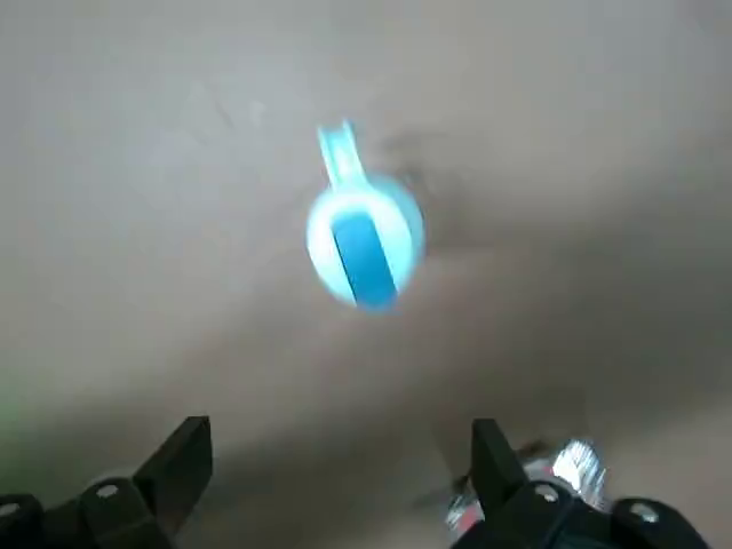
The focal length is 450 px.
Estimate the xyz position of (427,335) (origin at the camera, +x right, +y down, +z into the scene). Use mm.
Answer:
(59, 55, 445)

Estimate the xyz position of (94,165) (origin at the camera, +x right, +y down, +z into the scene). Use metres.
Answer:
(-0.263, -0.111, 0.422)

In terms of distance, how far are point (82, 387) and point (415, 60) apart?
1.587 feet

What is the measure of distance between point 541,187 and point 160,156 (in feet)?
1.163

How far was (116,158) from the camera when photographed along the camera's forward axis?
1.376 ft

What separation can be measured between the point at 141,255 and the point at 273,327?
15.1 cm

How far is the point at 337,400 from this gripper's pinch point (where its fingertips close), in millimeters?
324

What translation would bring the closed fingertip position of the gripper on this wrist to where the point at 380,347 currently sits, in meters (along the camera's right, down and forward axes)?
(0.021, 0.017, 0.295)

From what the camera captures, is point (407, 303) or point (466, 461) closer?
point (407, 303)

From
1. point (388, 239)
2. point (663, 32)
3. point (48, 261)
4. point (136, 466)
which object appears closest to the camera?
point (388, 239)

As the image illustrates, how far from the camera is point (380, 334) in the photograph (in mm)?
448

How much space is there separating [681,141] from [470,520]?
1.405 ft

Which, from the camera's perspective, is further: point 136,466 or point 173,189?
point 136,466

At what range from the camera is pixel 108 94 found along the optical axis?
1.329 ft

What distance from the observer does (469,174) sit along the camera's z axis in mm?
402

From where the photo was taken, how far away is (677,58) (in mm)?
367

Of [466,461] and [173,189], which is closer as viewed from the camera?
[173,189]

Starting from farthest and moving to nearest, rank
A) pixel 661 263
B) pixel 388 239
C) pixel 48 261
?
pixel 48 261 → pixel 661 263 → pixel 388 239

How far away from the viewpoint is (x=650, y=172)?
391mm

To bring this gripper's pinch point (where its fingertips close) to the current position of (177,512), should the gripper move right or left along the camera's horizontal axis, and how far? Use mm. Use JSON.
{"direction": "left", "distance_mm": 41}

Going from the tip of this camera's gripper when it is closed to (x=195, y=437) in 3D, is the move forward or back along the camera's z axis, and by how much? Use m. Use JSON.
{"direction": "back", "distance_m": 0.028}

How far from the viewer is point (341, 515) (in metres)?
0.508

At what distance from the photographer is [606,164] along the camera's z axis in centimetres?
39.2

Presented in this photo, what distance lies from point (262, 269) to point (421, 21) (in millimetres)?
265

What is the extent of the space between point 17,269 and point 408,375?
42.0 centimetres

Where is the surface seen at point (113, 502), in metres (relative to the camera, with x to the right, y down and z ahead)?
(-0.053, 0.047, 0.092)

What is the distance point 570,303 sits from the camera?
42.6 centimetres
